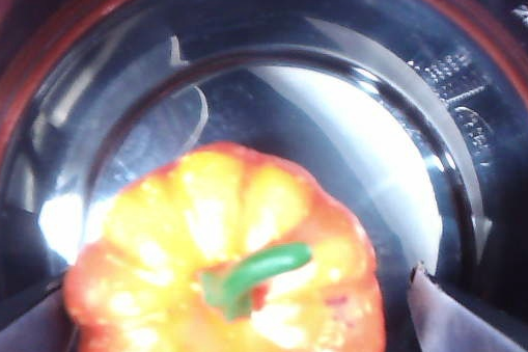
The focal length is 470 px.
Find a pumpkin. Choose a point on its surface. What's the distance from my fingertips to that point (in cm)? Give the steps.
Where the fingertips would meet: at (247, 280), depth ≈ 13.4 cm
Pumpkin: at (224, 296), depth ≈ 8.8 cm
Forward = object depth - fingertip depth = 8.8 - 13.4 = -4.6 cm
Right of the fingertips ≈ -0.4 cm
Down from the fingertips ≈ -0.6 cm
Straight-line distance = sqrt(forward^2 + right^2 + down^2) = sqrt((-4.6)^2 + (-0.4)^2 + (-0.6)^2) = 4.7 cm
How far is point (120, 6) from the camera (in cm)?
13.6
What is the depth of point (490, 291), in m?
0.147
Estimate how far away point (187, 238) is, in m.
0.096
